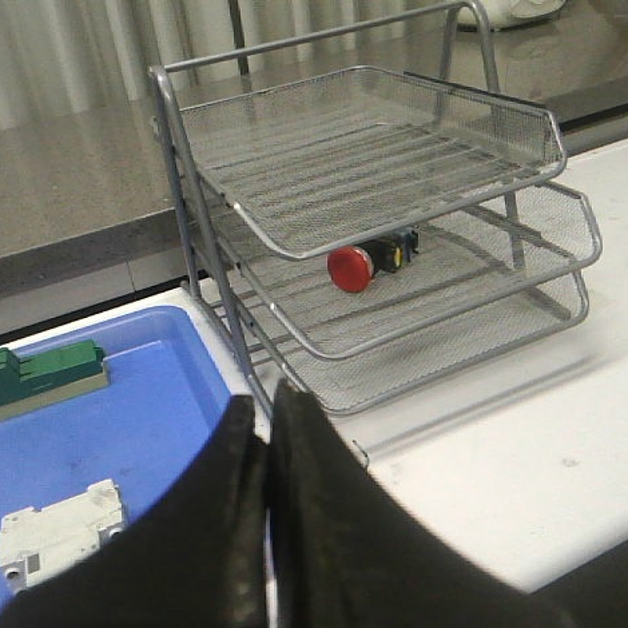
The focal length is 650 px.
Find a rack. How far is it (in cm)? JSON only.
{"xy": [293, 173], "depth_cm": 58.2}
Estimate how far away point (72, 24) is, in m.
1.205
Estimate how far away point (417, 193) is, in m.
0.499
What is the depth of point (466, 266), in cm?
66.1
